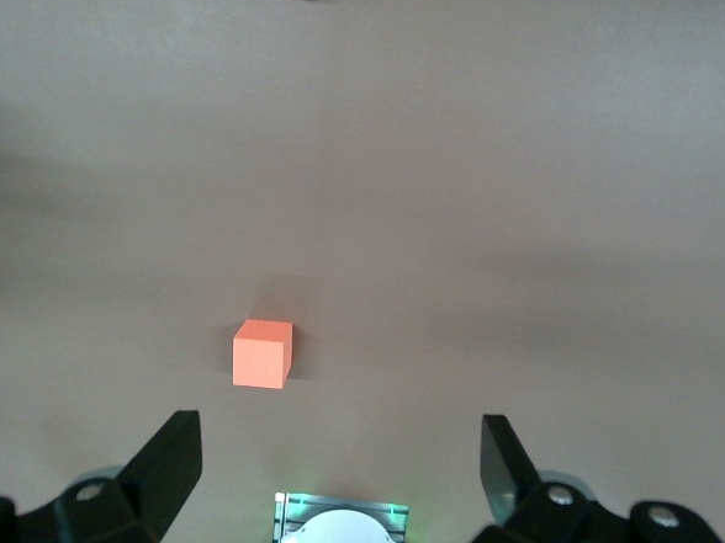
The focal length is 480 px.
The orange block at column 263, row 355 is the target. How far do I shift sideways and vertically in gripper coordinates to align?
12.2 centimeters to the left, 11.5 centimeters down.
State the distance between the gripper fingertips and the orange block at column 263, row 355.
43.4 centimeters.
